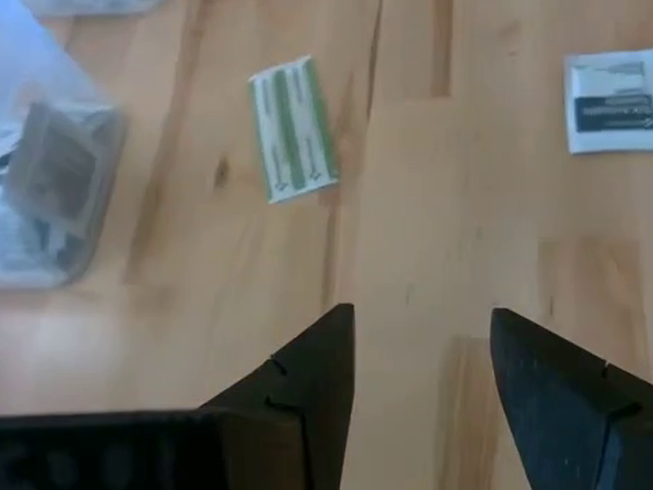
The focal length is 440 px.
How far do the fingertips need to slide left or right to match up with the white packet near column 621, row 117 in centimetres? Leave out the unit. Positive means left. -10.4
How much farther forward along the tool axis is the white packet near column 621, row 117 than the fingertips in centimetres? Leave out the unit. 12.8
